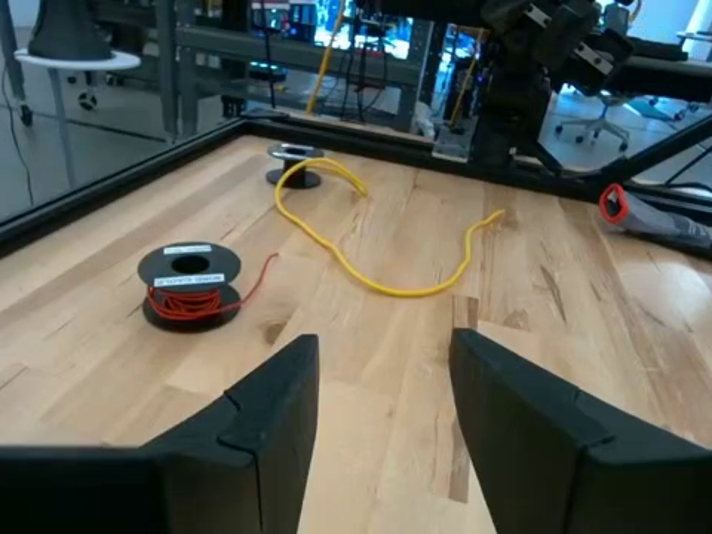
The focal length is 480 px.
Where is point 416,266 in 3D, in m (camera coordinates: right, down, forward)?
(0.054, -0.001, 0.433)

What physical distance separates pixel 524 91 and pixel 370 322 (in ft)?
1.387

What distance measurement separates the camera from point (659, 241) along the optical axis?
55.4cm

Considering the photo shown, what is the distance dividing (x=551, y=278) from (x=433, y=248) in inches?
4.35

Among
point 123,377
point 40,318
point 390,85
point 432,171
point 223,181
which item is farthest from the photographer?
point 390,85

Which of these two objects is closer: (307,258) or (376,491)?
(376,491)

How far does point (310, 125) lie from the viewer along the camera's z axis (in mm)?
739

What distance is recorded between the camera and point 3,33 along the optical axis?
2.695 m

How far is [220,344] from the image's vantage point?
1.003 ft

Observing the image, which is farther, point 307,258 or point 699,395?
point 307,258

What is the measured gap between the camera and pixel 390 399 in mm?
285

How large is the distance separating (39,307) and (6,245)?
0.089 m

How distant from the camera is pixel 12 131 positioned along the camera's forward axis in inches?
104.76

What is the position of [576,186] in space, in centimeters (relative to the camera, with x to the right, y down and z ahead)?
(29.1, -10.7, 64.3)

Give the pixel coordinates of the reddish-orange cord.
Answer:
(193,298)

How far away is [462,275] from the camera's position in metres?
0.428

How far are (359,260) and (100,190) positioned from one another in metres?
0.256

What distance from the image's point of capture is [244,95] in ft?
8.549
